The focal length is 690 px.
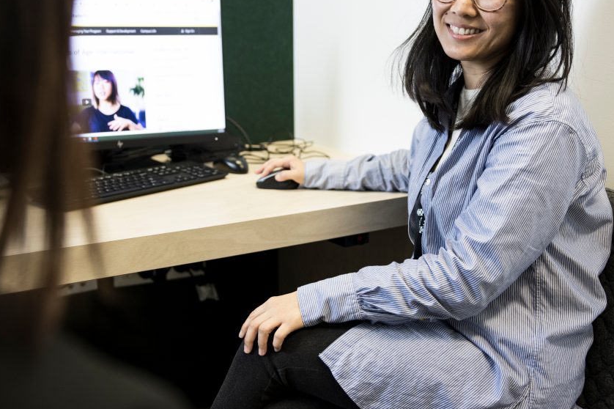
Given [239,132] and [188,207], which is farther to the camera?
[239,132]

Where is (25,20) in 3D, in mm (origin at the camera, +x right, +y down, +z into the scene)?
(-127, -83, 304)

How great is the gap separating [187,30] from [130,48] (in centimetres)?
15

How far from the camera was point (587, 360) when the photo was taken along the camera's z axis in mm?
1095

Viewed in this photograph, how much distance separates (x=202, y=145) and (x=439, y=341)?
911 millimetres

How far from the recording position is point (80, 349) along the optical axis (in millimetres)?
351

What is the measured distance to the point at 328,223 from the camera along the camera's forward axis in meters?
1.37

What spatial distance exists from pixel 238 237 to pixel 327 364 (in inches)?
12.9

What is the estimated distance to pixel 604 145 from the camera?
1237mm

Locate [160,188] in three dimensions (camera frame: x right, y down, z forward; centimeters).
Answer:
(-31, -3, 144)

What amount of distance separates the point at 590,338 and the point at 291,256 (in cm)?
127

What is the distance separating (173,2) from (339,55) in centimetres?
51

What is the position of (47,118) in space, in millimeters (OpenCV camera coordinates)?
(-127, -42, 331)

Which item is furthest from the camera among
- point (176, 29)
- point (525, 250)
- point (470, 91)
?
point (176, 29)

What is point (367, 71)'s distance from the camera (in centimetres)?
179

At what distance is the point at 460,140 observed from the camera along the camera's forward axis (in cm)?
114

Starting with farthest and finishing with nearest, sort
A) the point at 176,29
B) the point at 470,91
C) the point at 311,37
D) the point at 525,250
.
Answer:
1. the point at 311,37
2. the point at 176,29
3. the point at 470,91
4. the point at 525,250

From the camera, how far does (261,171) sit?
1579 mm

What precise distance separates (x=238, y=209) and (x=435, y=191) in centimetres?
38

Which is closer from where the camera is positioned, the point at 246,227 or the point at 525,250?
the point at 525,250

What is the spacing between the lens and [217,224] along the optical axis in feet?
4.06

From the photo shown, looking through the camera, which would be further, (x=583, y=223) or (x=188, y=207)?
(x=188, y=207)

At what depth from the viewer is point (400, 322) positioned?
1066 mm
